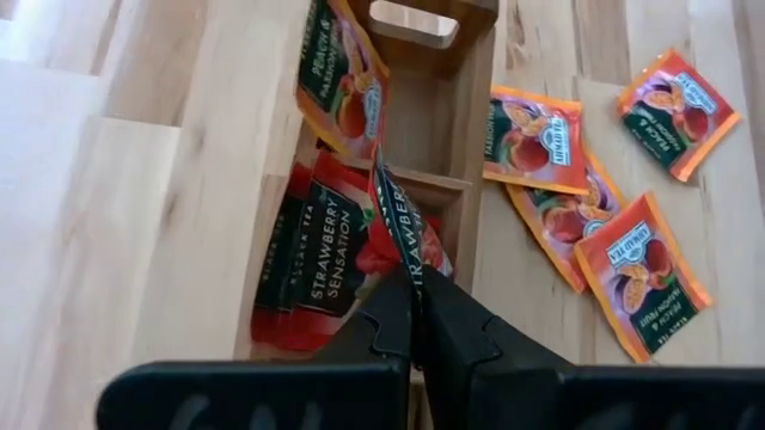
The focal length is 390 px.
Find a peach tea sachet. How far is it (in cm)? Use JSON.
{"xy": [652, 296], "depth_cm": 21.3}
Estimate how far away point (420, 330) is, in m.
0.089
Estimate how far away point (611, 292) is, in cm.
20.8
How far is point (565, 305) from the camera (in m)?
0.210
